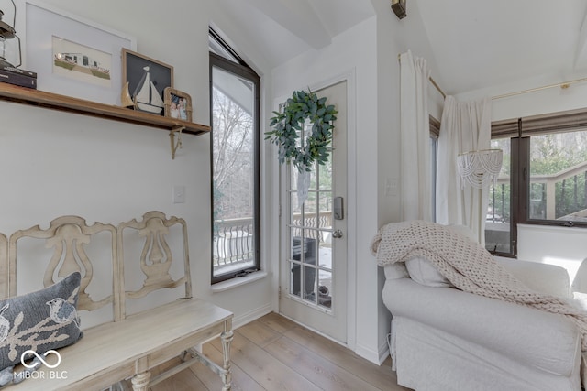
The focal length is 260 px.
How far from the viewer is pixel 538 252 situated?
262 cm

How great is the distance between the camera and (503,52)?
2.45m

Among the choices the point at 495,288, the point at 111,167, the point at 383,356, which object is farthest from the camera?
the point at 383,356

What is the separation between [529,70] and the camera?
2.56 m

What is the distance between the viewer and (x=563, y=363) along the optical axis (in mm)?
976

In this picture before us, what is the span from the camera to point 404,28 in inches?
82.5

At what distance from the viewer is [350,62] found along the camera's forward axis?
6.17 feet

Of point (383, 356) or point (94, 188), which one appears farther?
point (383, 356)

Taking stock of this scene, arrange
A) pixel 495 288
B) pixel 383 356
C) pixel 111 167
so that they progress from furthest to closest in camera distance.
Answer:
1. pixel 383 356
2. pixel 111 167
3. pixel 495 288

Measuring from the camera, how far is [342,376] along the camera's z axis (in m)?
1.62

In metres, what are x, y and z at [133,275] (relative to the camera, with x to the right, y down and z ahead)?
(-0.99, 0.49, 1.58)

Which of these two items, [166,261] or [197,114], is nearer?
[166,261]

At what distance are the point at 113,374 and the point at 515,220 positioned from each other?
3.58 m

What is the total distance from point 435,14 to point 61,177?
304cm

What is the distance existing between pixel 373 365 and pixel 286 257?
41.7 inches

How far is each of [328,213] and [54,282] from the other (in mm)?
1713

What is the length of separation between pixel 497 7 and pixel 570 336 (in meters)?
2.47

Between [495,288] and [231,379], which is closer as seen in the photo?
[495,288]

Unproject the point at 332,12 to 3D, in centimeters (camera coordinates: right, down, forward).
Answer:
(28, -132, 184)

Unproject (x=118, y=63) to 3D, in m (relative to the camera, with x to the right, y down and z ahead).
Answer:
(-1.00, -0.76, 1.47)

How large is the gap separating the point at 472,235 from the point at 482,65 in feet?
5.89

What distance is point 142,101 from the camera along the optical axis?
4.89 ft

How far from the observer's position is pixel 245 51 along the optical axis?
2258mm
